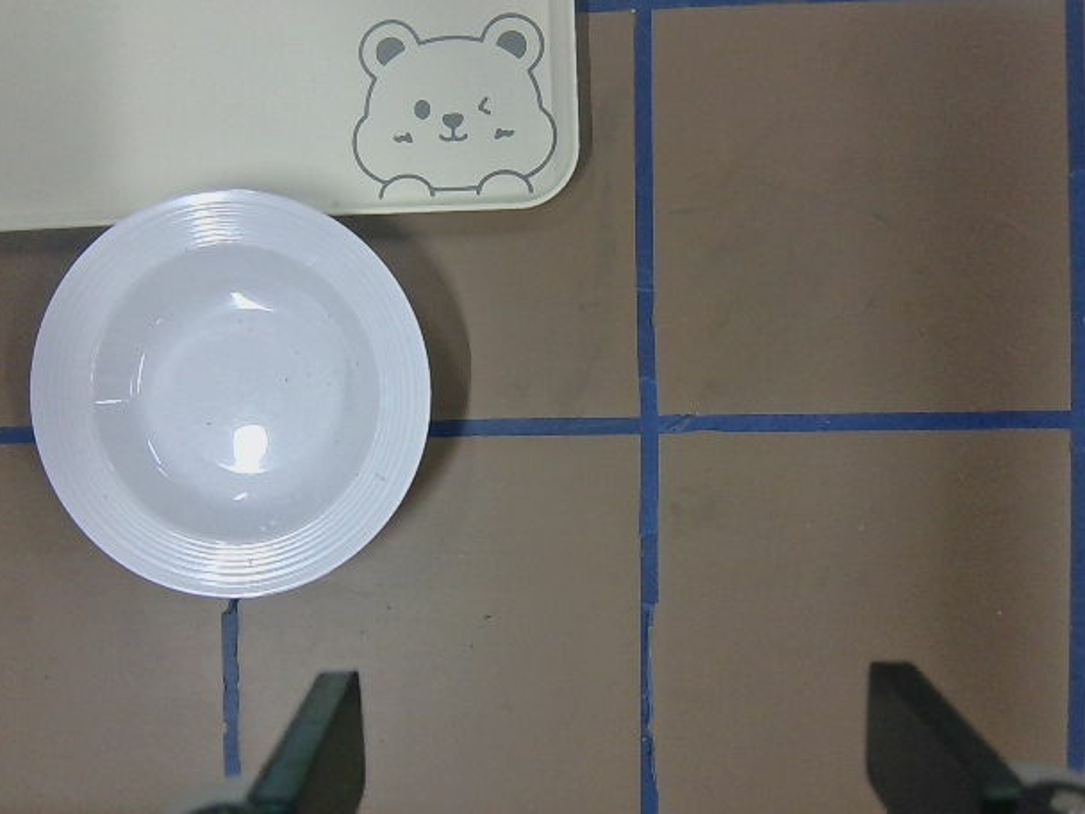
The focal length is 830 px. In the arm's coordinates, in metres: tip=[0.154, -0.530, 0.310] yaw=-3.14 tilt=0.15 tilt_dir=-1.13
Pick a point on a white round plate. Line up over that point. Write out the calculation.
White round plate: pixel (229, 395)
Spot straight below the gripper: (606, 509)
Error right in the image ≈ -0.217 m
Error up in the image ≈ 0.068 m
Image right, in the arm's axes = (cos(yaw), sin(yaw)) = (cos(-3.14), sin(-3.14)) = (-1.000, -0.002)
Image up, in the arm's axes = (-sin(yaw), cos(yaw)) = (0.002, -1.000)
Move = error right × image right + error up × image up = -0.217 × (-1.000, -0.002) + 0.068 × (0.002, -1.000) = (0.217, -0.068) m
New position = tip + move = (0.154, -0.530) + (0.217, -0.068) = (0.371, -0.598) m
Distance to move = √(0.217² + (-0.068)²) = 0.227 m
Lined up before the move (within 0.02 m)? 0.227 ≥ 0.02, so no
